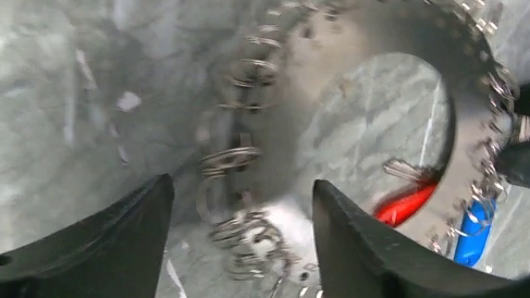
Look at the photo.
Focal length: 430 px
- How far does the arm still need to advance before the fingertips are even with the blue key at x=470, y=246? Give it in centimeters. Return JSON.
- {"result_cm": 2.6}
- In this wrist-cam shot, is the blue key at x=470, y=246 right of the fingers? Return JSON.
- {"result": true}
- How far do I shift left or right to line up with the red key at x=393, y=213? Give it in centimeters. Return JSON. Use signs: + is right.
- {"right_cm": 7.2}
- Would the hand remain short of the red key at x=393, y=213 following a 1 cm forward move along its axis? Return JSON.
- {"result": true}
